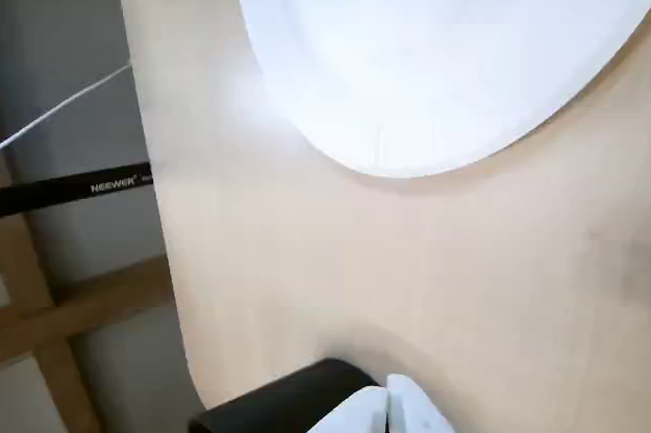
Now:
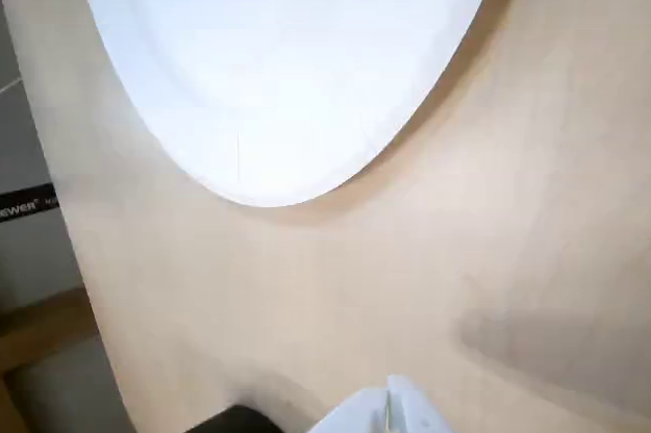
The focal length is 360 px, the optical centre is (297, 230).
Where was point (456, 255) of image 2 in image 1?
[586, 217]
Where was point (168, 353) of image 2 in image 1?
[253, 315]
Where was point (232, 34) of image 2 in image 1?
[384, 31]
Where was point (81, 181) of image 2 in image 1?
[185, 158]
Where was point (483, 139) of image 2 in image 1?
[622, 122]
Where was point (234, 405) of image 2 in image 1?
[324, 358]
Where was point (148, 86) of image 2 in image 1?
[287, 74]
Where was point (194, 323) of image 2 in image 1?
[289, 285]
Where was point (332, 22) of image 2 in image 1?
[494, 23]
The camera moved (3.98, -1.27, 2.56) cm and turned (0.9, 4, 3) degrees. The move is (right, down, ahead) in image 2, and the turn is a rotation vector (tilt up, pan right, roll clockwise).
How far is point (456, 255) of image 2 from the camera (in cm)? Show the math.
In image 1: (586, 217)
Lens distortion: small
Without the rotation = (586, 217) rotated by (-0.9, -4, -3) degrees = (546, 209)
Parallax in x = 546 - 456 = 90 px
Pixels from centre = 546 - 297 = 249 px
Depth = (focal length * move right - pixels from centre * move ahead) / parallax = (360 * 3.98 - 249 * 2.56) / 90 = (1432.8 - 637.44) / 90 = 795.36 / 90 = 8.8 cm
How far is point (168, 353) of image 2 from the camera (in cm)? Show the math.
In image 1: (253, 315)
Lens distortion: small
Without the rotation = (253, 315) rotated by (-0.9, -4, -3) degrees = (232, 325)
Parallax in x = 232 - 168 = 64 px
Pixels from centre = 232 - 297 = -65 px
Depth = (focal length * move right - pixels from centre * move ahead) / parallax = (360 * 3.98 - (-65) * 2.56) / 64 = (1432.8 - (-166.4)) / 64 = 1599.2 / 64 = 25.0 cm
